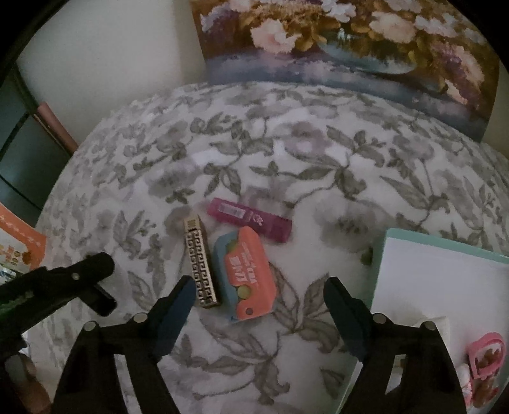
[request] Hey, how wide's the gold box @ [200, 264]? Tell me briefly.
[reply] 0.017 m
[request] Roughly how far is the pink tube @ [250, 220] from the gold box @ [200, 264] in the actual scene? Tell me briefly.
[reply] Estimated: 0.056 m.
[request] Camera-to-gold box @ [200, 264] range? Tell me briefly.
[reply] 0.150 m, roughly.
